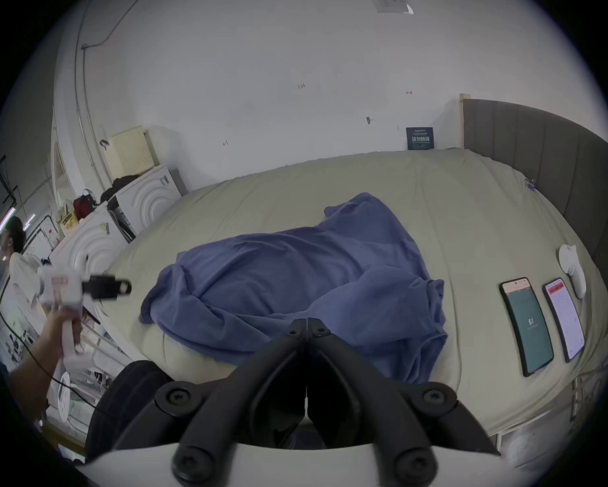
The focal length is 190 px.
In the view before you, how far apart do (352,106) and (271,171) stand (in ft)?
2.013

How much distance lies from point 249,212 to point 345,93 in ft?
2.854

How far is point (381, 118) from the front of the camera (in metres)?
0.854

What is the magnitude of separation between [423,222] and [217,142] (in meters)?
1.394

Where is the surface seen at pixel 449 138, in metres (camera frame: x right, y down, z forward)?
(0.885, -0.640, 0.788)

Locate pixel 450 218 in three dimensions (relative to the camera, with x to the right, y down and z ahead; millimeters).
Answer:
(325, -55, 330)

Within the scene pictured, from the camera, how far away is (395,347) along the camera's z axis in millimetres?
177

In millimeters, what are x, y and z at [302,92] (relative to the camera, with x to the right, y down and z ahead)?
(-13, -876, 852)

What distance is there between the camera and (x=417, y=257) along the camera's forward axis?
267 millimetres

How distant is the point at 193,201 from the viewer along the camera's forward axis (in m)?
1.011

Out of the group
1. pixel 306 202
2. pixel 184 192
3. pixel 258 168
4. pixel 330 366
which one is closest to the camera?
pixel 330 366

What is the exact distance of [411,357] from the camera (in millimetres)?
157

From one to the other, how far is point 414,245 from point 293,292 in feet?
0.726

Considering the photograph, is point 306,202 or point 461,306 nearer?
point 461,306

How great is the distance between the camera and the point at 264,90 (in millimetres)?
875

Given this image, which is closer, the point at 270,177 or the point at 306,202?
the point at 306,202

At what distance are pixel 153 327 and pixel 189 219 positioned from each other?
0.580 metres

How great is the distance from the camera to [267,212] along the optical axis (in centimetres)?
58.3

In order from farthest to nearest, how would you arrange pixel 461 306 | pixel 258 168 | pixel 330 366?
pixel 258 168
pixel 461 306
pixel 330 366

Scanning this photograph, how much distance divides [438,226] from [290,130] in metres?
1.026

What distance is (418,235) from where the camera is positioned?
0.326m

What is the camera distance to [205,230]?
0.615 metres
